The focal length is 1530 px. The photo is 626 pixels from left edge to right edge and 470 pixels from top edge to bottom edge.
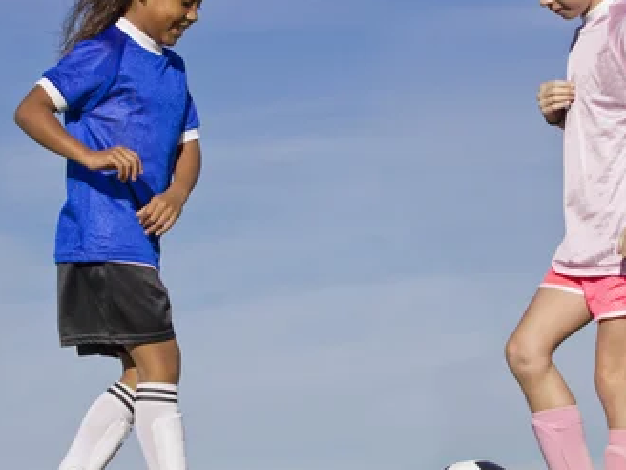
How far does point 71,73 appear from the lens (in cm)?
827

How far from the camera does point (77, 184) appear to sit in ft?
27.0

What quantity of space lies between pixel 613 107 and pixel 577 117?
0.66 feet

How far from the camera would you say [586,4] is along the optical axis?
24.3 feet

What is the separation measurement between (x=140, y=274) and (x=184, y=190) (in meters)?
0.64

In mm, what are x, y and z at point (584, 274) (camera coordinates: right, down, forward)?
(1287, 185, 7187)

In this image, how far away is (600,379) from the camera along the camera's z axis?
281 inches

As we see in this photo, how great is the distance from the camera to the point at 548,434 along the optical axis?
24.6 ft

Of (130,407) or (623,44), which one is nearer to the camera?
(623,44)

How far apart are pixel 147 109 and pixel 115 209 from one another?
0.61 metres

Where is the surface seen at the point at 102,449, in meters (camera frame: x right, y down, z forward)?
(-1.16, 1.19, 8.51)

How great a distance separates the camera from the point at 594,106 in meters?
7.25

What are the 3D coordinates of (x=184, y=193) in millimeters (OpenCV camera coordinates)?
(-708, -226, 8460)

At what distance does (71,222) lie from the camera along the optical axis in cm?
826

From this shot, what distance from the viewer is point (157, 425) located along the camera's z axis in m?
8.13

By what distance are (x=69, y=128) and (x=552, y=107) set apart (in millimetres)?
2635

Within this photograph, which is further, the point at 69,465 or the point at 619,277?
the point at 69,465

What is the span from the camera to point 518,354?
24.4 feet

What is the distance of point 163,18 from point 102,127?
724mm

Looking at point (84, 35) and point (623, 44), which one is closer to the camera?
point (623, 44)

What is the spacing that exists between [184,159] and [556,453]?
8.84 feet
